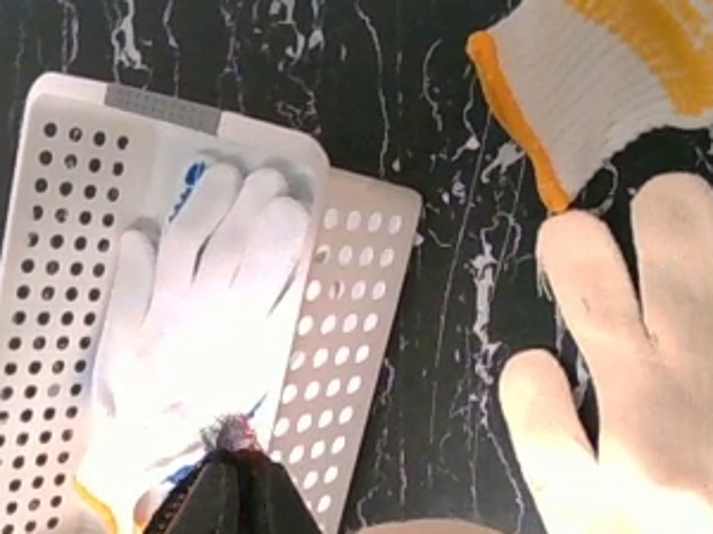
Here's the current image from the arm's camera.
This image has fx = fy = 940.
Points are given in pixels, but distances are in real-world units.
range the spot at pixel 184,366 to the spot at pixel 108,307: 7.6 cm.
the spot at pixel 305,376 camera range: 38.8 cm.
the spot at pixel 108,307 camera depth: 54.3 cm.
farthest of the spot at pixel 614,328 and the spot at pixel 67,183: The spot at pixel 67,183.
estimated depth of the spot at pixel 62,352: 52.8 cm.
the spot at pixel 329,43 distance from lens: 46.9 cm.
